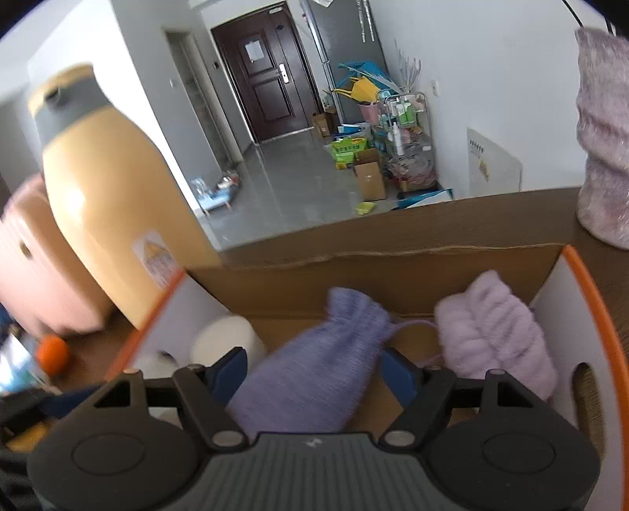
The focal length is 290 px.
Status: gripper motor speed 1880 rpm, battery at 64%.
Can you tell if the large yellow flask at 102,204 is more than 0.1 metres away from the camera? Yes or no?
Yes
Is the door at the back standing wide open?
No, it's closed.
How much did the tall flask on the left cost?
I can't tell its price from the photo.
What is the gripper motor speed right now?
1880 rpm
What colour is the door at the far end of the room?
Dark brown
